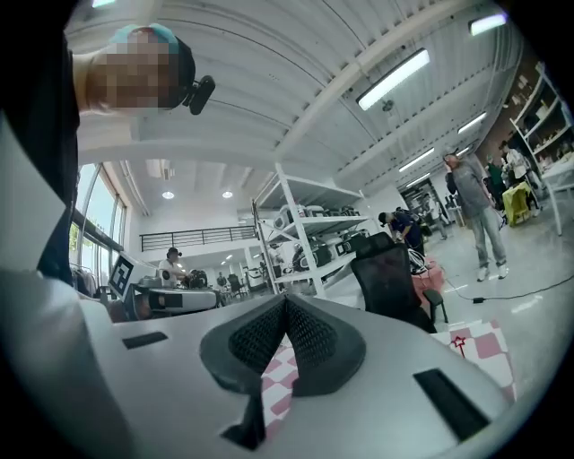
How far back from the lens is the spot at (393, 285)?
89 centimeters
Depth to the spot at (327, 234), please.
229 centimeters
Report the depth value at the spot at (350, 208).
194 centimeters
